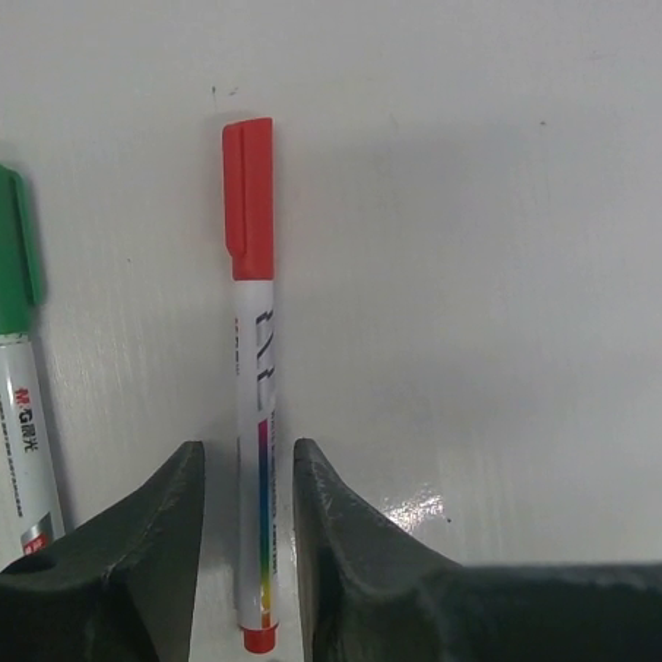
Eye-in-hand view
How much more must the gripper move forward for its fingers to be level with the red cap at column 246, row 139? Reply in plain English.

Ignoring sideways offset, the red cap at column 246, row 139 is ahead of the fingertips along the approach axis by 5.0 cm.

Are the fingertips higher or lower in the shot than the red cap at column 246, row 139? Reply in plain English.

In the shot, the fingertips appear lower than the red cap at column 246, row 139.

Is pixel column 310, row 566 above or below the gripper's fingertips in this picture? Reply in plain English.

Pixel column 310, row 566 appears below the gripper's fingertips in the picture.

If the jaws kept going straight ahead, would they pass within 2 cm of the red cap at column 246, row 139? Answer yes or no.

No

